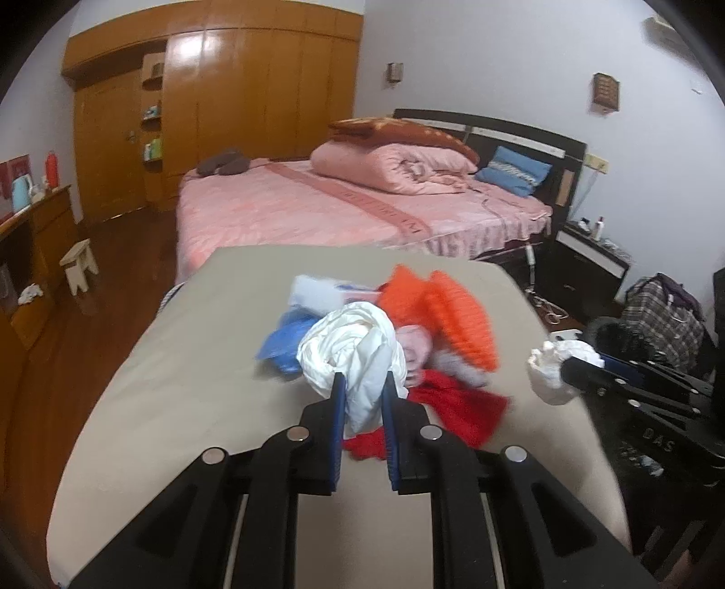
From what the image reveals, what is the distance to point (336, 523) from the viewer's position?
0.153 meters

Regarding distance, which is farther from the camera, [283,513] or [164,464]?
[164,464]

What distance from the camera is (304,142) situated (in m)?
2.853

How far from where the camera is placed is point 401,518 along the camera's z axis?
15.8cm

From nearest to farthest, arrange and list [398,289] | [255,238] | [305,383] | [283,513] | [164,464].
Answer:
[283,513] < [164,464] < [305,383] < [398,289] < [255,238]

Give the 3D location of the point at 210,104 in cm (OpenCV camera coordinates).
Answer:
(-157.8, -211.9, 197.6)

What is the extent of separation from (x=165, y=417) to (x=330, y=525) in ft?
0.575

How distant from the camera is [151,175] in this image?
2.149 metres

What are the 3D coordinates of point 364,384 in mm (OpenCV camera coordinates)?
(1, 32, 114)

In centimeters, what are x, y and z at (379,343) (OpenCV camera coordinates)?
(0.8, 1.6, 12.5)

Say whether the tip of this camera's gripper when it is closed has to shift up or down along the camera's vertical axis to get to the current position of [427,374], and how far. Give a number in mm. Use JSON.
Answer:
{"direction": "down", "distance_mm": 24}

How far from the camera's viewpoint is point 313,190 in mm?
1074

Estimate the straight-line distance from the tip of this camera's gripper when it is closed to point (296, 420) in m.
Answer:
0.124

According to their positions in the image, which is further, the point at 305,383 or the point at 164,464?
the point at 305,383

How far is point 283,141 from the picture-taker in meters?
2.712

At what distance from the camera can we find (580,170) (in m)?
1.216

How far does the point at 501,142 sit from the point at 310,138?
2.241 metres

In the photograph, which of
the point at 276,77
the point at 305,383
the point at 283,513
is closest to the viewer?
the point at 283,513

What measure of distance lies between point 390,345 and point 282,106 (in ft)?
11.079

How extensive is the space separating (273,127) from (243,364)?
3221 millimetres

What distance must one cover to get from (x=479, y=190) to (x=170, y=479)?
1.805m

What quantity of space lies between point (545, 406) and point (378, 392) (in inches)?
9.67

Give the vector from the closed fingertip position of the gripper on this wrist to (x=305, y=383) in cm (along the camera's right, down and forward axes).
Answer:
(-5.4, 3.6, 12.5)

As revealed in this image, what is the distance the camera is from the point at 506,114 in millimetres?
1517

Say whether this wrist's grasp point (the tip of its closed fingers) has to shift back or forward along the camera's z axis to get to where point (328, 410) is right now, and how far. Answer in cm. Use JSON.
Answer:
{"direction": "back", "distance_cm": 4.1}

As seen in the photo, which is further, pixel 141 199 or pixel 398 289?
pixel 141 199

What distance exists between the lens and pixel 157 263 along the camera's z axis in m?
1.492
